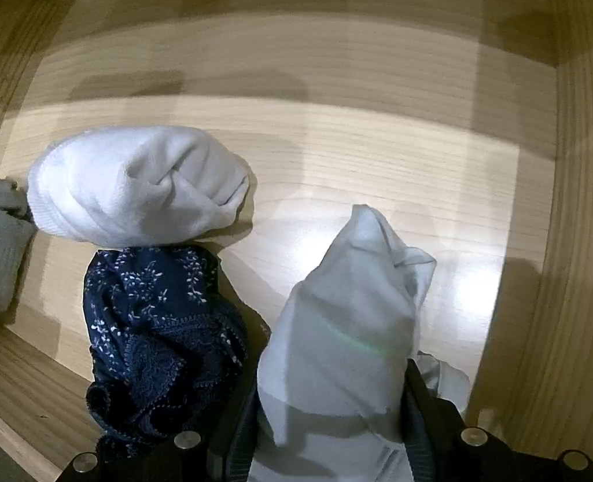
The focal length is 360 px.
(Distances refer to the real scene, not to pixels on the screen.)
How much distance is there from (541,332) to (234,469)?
0.389ft

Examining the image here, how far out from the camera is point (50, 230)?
137 mm

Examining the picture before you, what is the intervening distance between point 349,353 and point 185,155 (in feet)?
0.273

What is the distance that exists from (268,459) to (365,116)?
13.6 cm

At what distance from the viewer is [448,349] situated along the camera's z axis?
12.8 centimetres

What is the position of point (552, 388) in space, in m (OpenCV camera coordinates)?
(0.085, 0.048, 0.089)

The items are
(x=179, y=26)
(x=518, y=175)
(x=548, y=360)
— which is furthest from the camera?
(x=179, y=26)

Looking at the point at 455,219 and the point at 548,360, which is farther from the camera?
the point at 455,219

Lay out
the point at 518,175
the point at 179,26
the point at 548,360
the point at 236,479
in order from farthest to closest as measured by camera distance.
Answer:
the point at 179,26, the point at 518,175, the point at 548,360, the point at 236,479

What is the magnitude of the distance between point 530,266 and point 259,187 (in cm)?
12.0

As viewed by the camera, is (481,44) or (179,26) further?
(179,26)

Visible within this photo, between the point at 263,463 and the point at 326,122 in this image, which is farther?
the point at 326,122

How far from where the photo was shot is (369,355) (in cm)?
9.3

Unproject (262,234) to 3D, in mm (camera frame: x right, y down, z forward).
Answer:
(-14, -3, 150)

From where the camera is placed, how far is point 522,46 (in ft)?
0.438

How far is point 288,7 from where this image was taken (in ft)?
0.534

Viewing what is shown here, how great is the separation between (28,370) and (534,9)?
0.343 m

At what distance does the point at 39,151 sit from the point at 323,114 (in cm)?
19.5

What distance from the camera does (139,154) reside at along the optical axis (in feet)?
0.340

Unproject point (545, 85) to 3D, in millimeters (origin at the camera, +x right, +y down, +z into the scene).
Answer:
(116, -79, 129)

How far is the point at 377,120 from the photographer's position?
0.477ft

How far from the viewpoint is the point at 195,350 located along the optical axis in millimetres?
113

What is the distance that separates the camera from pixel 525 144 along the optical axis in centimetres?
13.0
